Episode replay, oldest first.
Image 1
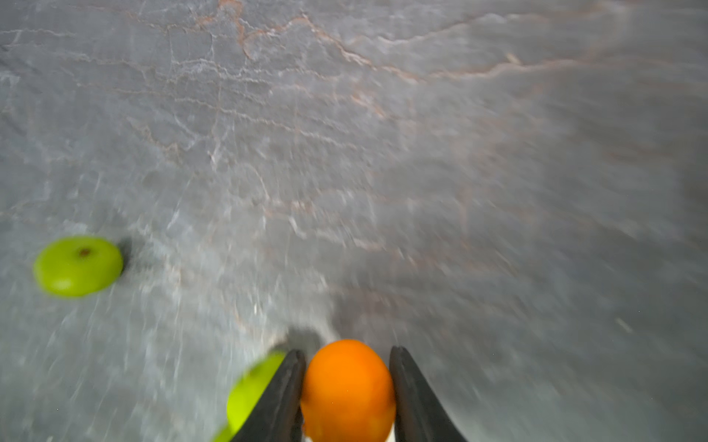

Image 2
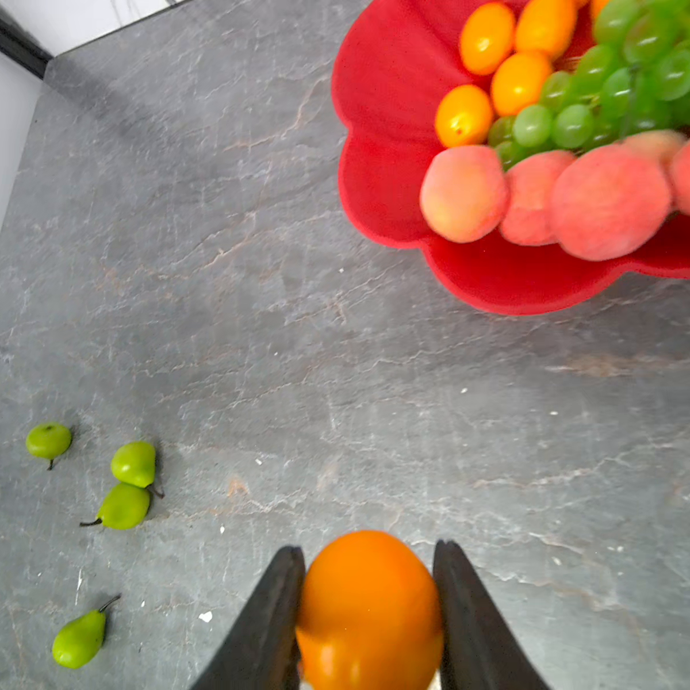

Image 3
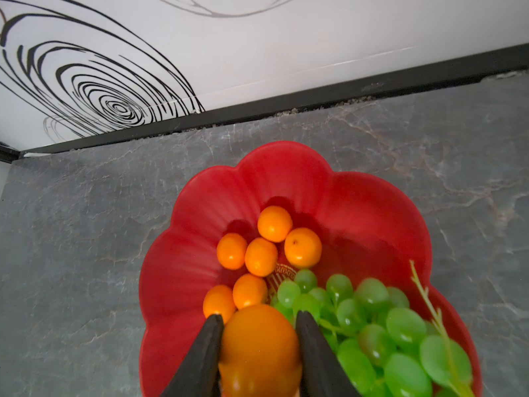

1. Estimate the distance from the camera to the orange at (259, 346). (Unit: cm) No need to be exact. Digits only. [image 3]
7
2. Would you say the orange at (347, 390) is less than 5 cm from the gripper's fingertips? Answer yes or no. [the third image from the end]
yes
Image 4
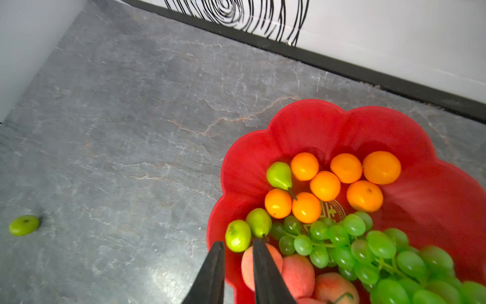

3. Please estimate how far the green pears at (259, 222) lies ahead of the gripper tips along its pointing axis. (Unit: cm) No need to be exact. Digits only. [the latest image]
8
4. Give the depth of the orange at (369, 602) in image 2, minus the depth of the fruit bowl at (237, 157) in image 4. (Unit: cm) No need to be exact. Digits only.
-13
